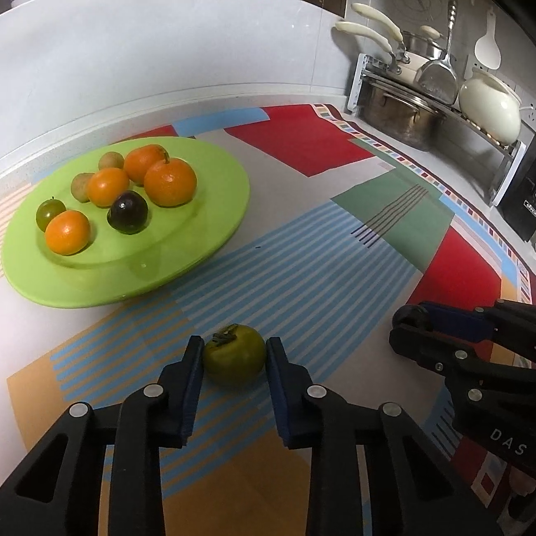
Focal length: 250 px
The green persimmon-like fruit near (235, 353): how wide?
2.7 cm
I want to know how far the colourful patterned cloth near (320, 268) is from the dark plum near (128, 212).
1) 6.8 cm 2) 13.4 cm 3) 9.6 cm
2) 13.4 cm
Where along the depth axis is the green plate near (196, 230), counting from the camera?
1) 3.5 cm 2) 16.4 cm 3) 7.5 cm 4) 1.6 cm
2) 16.4 cm
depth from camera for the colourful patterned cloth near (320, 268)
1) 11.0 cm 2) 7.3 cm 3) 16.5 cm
3) 16.5 cm
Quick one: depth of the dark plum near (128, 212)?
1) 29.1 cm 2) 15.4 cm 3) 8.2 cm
2) 15.4 cm
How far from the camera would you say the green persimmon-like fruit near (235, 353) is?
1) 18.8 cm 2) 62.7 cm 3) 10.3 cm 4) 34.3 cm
3) 10.3 cm
